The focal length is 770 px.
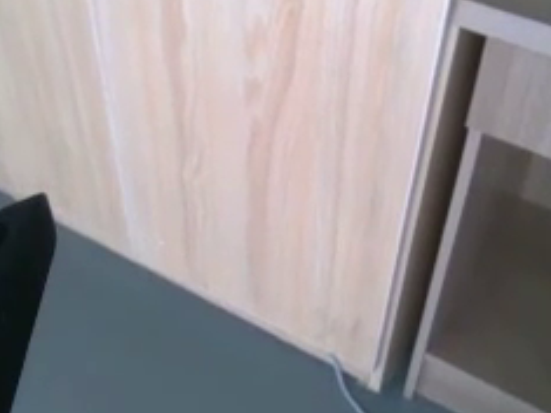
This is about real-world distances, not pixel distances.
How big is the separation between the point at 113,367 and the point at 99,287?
14.3cm

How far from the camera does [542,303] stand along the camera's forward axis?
1.06 m

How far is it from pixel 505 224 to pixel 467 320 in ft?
0.60

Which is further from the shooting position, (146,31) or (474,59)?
(146,31)

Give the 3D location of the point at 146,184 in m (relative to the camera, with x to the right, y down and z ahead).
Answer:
(-0.170, -0.026, 1.019)

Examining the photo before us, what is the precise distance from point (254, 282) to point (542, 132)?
46.5cm

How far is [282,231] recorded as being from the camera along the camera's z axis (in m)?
0.94

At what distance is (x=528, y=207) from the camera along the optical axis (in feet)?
3.82

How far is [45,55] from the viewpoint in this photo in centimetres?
95.9

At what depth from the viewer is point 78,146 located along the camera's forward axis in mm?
1045

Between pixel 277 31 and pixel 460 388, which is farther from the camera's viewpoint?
pixel 460 388

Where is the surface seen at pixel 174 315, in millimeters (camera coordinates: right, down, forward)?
(-152, 168, 1150)

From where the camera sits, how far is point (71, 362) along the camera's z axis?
109.3 cm

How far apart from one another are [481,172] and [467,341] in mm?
305

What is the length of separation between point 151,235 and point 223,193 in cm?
18.8

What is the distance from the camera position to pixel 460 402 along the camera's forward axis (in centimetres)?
103.2

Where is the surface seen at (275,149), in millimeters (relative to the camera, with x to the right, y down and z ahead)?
(0, -61, 857)

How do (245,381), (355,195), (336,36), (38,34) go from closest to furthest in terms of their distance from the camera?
(336,36) → (355,195) → (38,34) → (245,381)

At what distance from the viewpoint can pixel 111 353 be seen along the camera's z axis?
1.11m

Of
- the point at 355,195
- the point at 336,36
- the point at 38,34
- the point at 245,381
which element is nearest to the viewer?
the point at 336,36

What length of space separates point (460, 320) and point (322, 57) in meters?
0.47

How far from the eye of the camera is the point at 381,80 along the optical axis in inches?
28.89
